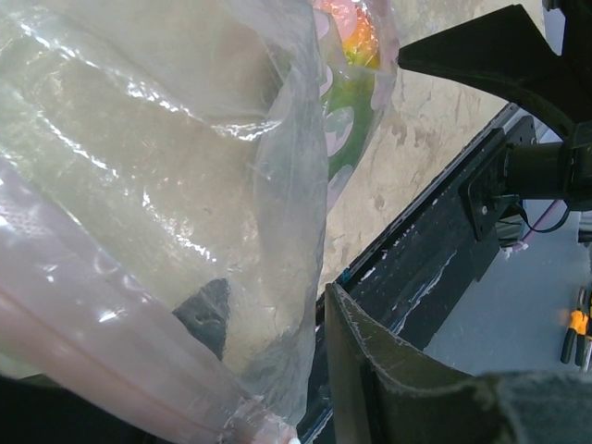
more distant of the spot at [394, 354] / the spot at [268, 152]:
The spot at [268, 152].
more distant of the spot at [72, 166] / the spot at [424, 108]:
The spot at [424, 108].
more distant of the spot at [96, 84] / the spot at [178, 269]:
The spot at [178, 269].
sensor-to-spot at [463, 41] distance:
23.7 centimetres.
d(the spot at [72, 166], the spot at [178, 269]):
7.0 centimetres.
